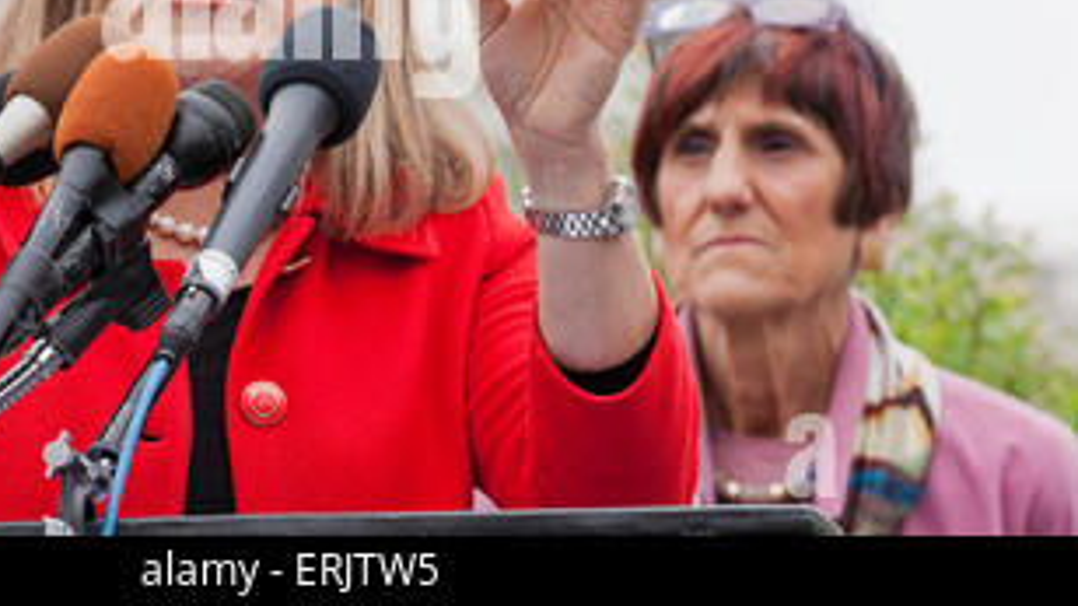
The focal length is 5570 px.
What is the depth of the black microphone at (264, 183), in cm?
490.8
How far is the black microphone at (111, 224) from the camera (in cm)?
480.9
